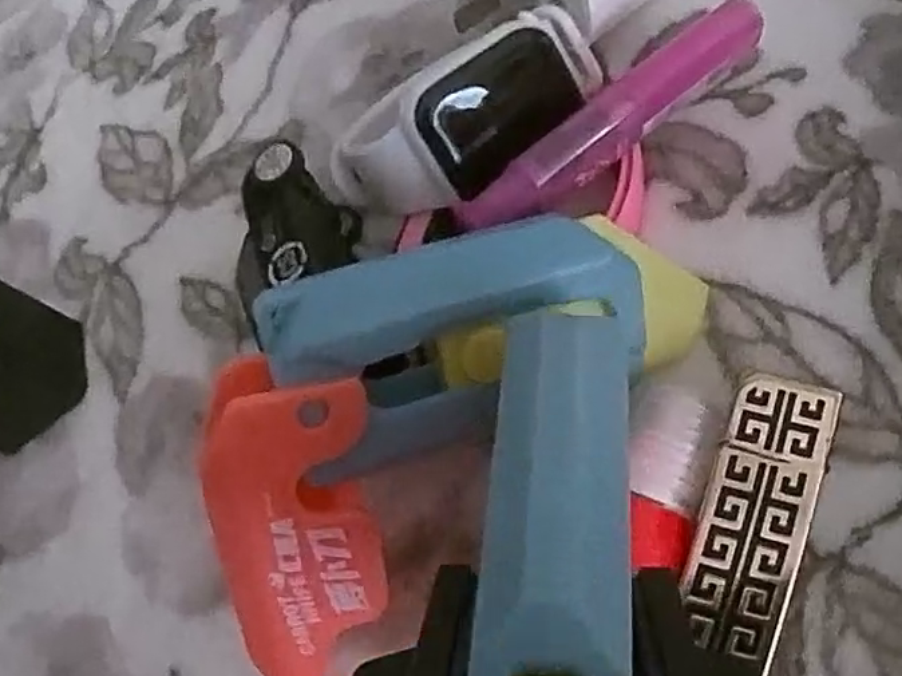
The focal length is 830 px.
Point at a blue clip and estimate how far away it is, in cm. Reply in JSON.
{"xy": [552, 604], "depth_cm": 9.0}
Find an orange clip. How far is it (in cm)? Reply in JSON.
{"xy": [299, 550], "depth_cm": 14.1}
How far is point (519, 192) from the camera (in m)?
0.156
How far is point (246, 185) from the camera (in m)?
0.179
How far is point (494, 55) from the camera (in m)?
0.164
